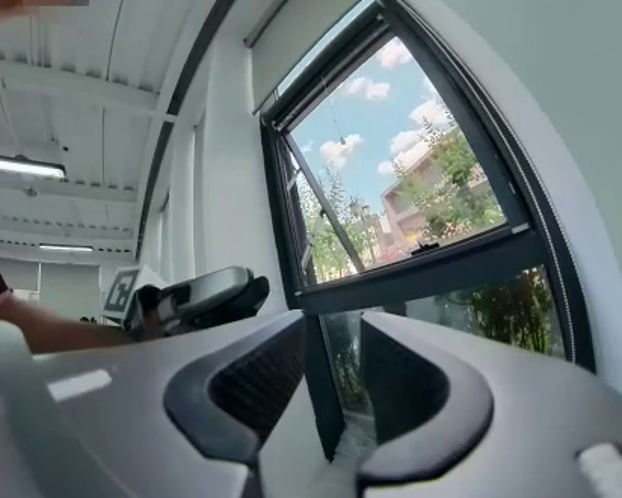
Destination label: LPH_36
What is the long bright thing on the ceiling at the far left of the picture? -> A ceiling light.
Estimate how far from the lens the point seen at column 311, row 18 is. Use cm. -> 63.6 cm.
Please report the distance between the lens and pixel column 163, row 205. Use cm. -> 270.2 cm.
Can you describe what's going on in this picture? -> A gripper with dark-padded jaws fills the bottom of the view, inside a room with white walls and a white ceiling. A dark-framed window looks out on greenery, a building and a blue sky with clouds. At the left, part of a person's arm is visible near a grey and black device and a white panel with a black square marker.
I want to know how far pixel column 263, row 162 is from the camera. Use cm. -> 88.8 cm.
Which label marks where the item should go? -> LPH_36
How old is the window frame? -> The photo can't show how old the window frame is.
